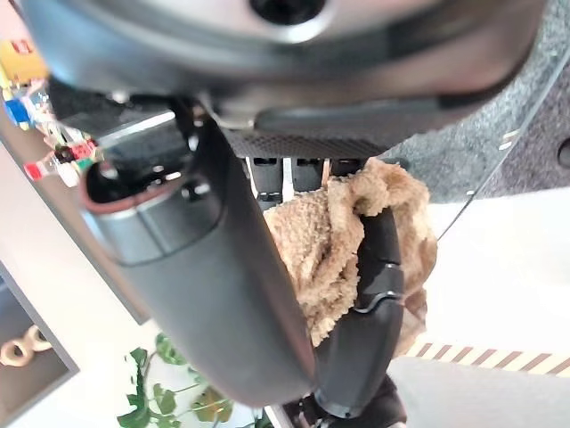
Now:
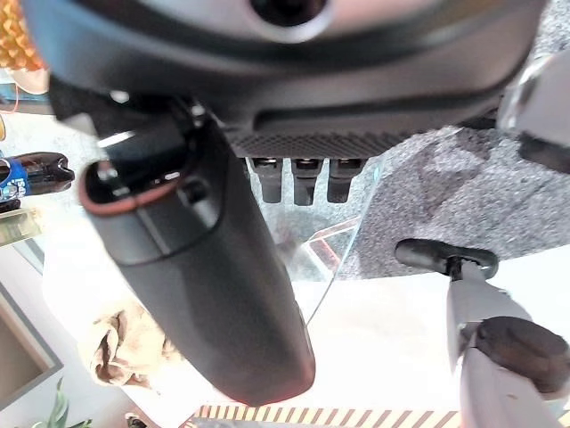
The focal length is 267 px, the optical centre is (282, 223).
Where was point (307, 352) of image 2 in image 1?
on the gripper
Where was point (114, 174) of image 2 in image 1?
on the gripper
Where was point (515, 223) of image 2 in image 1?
out of view
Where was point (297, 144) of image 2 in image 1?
on the gripper
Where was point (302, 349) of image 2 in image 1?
on the gripper
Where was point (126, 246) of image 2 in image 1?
on the gripper
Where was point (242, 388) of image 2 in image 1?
on the gripper
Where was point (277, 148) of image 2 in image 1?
on the gripper
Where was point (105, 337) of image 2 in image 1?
hidden
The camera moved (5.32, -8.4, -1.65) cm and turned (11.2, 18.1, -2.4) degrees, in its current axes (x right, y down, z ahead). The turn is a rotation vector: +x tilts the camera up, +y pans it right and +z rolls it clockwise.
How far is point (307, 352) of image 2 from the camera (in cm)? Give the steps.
Same point in image 1: it moves with the camera, so can't triangulate
Depth by eye ≈ 9.8 cm
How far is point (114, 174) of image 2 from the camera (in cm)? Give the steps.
Same point in image 1: it moves with the camera, so can't triangulate
Depth by eye ≈ 5.6 cm
